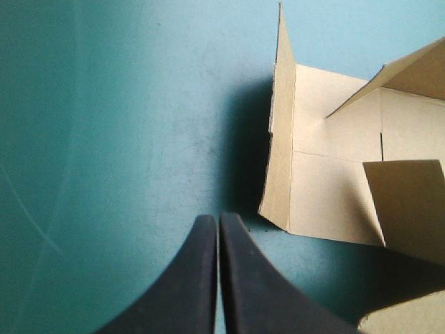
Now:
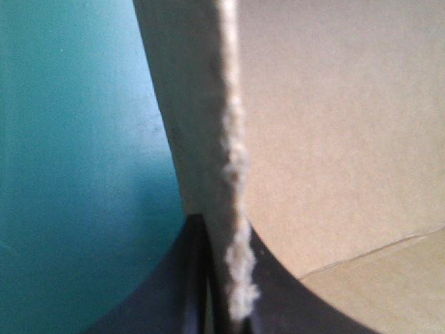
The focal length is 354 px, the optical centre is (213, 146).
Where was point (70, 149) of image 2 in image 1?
[135, 166]
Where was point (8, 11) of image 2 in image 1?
[97, 28]
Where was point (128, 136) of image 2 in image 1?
[189, 161]
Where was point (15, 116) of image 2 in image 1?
[89, 126]
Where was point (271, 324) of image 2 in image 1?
on the gripper
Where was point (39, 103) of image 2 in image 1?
[113, 118]
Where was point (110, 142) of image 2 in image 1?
[173, 164]
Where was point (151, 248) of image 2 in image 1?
hidden
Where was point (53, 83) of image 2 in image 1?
[128, 101]
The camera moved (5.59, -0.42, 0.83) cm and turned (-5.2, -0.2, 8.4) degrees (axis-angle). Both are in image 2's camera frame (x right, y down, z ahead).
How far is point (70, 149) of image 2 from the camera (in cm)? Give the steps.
In image 1: (135, 166)
Lens distortion: small
Corrected for the turn = (135, 166) rotated by (5.2, 0.2, -8.4) degrees = (138, 145)
Disparity in x = 138 - 70 = 68 px
Pixels from centre = 138 - 213 = -75 px
Depth = (focal length * move right - pixels from centre * move ahead) / disparity = (354 * 5.59 - (-75) * 0.83) / 68 = (1978.86 - (-62.25)) / 68 = 2041.11 / 68 = 30.0 cm
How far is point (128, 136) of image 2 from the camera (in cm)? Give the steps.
In image 1: (189, 161)
Lens distortion: small
Corrected for the turn = (189, 161) rotated by (5.2, 0.2, -8.4) degrees = (190, 132)
Disparity in x = 190 - 128 = 62 px
Pixels from centre = 190 - 213 = -23 px
Depth = (focal length * move right - pixels from centre * move ahead) / disparity = (354 * 5.59 - (-23) * 0.83) / 62 = (1978.86 - (-19.09)) / 62 = 1997.95 / 62 = 32.2 cm
